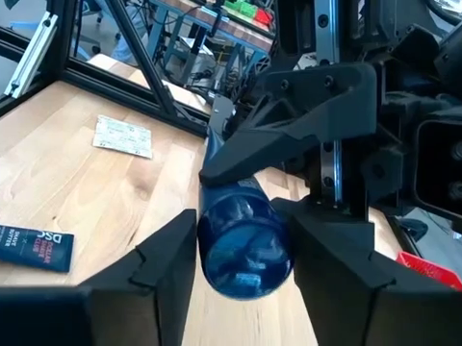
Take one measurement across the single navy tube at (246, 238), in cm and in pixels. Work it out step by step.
Physical size ~ 2.7 cm
Edges: (200, 246), (287, 232)
Apparent size = sqrt((287 - 200)**2 + (246 - 232)**2) = 88 px
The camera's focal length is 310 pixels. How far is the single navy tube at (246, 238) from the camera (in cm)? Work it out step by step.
Depth = focal length * physical size / apparent size = 310 * 2.7 / 88 = 9.5 cm
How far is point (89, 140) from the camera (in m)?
0.47
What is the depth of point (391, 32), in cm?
13.7
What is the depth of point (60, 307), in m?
0.03
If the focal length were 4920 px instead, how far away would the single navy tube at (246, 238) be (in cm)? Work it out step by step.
Depth = focal length * physical size / apparent size = 4920 * 2.7 / 88 = 151.0 cm
